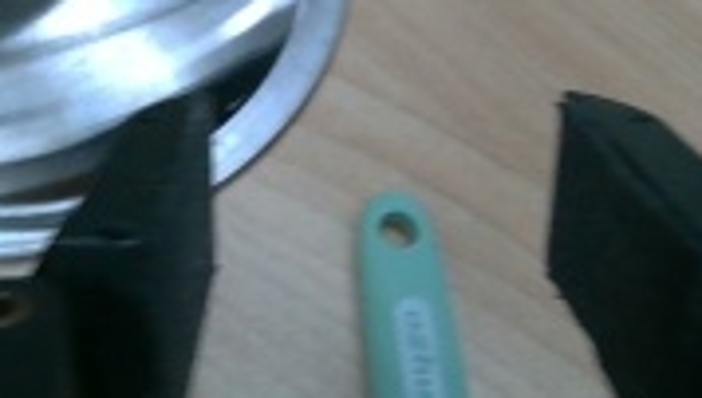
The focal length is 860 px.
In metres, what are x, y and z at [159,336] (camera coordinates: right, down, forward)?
(-0.016, 0.012, 0.074)

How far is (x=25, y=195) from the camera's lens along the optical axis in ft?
0.533

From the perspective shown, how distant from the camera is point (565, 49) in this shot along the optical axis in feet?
0.649

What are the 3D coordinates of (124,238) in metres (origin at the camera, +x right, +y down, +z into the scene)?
(-0.019, 0.003, 0.072)

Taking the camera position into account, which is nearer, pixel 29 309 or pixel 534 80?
pixel 29 309

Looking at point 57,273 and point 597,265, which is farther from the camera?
point 597,265

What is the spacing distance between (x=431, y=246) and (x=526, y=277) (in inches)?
0.81

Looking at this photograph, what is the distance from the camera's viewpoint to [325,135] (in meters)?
0.180

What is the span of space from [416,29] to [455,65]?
0.012 metres

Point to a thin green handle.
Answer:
[420, 392]

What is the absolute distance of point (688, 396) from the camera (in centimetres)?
7.8

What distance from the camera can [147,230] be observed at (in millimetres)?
74

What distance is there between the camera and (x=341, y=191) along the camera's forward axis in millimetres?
176

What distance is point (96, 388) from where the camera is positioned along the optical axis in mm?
74

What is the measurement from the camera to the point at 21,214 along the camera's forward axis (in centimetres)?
16.1

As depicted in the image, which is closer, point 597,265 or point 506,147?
point 597,265

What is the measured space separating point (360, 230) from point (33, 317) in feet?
0.357

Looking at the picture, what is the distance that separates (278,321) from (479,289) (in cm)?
4.0
